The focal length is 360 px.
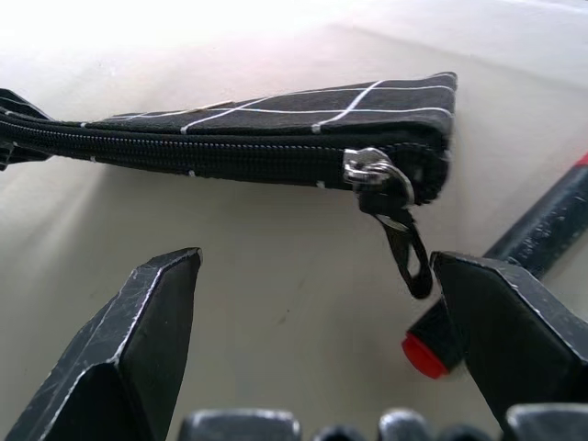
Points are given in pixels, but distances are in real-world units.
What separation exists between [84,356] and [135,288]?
0.015 meters

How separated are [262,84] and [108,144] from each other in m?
0.101

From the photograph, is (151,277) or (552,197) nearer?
(151,277)

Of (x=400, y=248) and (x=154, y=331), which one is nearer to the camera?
(x=154, y=331)

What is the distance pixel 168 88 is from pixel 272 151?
16.0 centimetres

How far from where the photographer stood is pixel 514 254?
12.2 cm

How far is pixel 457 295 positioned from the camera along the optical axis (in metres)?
0.088

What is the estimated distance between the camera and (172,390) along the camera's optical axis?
71 millimetres

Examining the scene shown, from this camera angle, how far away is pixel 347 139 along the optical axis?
8.4cm

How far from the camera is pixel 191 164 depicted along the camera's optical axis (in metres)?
0.115

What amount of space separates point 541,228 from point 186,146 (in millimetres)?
122

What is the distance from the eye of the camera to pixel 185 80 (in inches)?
8.88

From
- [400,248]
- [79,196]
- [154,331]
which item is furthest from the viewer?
[79,196]

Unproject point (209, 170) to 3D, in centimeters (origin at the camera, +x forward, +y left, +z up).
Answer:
(11.2, 2.5, 1.6)

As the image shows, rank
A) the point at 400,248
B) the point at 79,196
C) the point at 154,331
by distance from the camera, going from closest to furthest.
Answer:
the point at 154,331, the point at 400,248, the point at 79,196

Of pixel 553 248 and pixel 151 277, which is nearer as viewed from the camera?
pixel 151 277

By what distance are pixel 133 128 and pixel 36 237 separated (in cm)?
13.7

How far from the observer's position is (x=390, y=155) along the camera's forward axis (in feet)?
0.266

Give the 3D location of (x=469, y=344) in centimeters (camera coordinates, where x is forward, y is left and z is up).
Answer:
(8.2, -4.1, -2.8)

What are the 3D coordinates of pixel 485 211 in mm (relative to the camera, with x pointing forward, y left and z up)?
(133, -72, 3)

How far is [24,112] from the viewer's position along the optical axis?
0.178 metres

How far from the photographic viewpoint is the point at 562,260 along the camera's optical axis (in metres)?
0.122

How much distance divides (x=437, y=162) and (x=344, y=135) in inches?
0.85
